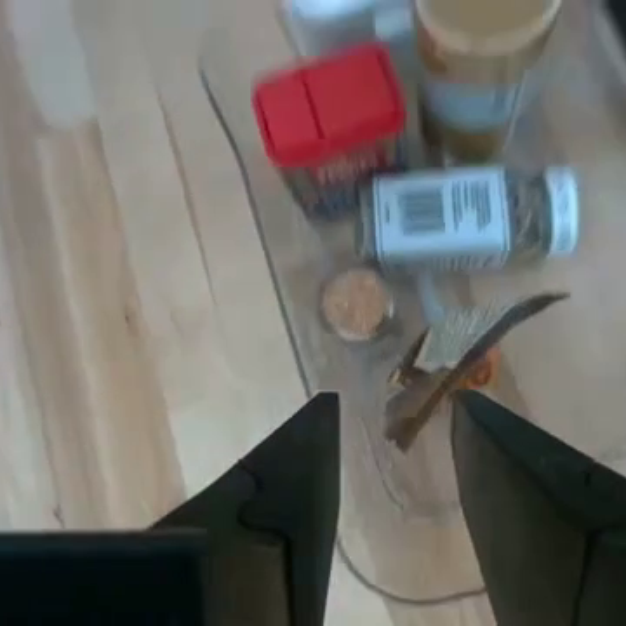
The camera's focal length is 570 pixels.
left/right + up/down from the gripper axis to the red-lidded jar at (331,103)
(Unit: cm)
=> Left: 2.0 cm and up: 6.0 cm.
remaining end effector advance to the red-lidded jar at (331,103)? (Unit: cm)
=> 17.2 cm.
